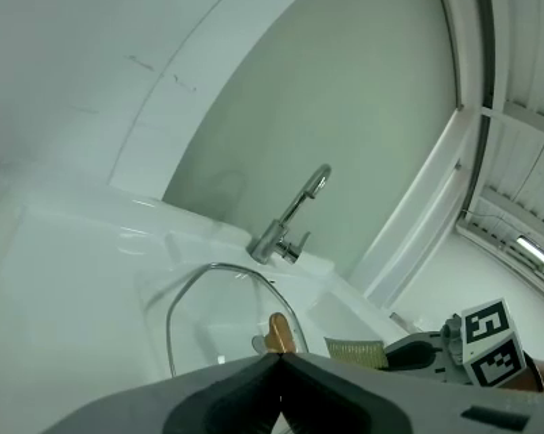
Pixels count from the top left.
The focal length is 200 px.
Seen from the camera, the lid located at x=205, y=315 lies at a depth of 35.7cm.
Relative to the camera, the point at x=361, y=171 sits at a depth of 97.5cm.
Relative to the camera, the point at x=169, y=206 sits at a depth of 36.8cm.
